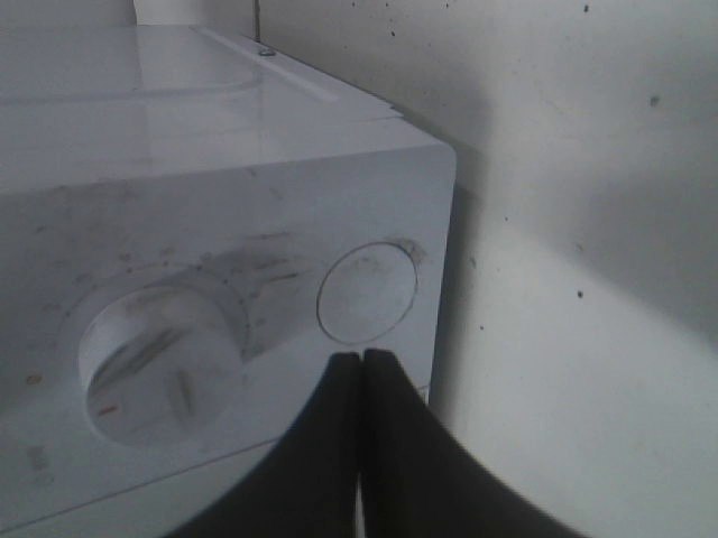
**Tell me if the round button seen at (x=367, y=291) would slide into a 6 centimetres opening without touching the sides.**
yes

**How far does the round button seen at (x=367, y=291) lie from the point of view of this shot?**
about 17.3 centimetres

